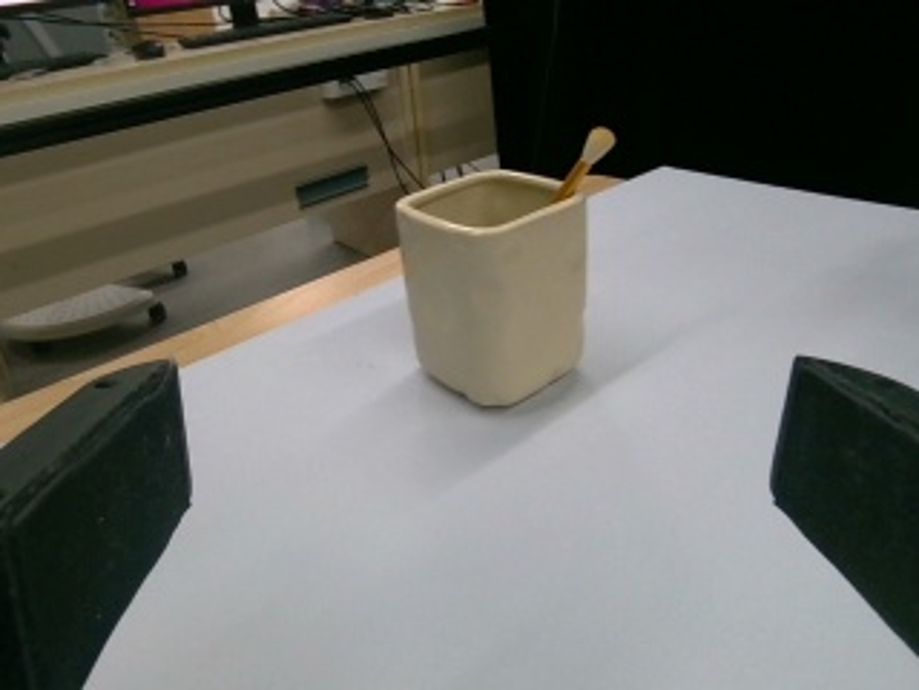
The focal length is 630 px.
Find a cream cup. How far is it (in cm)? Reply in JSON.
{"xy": [495, 286], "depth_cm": 29.8}
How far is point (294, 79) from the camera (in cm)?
114.4
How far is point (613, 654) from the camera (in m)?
0.219
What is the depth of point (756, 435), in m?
0.304
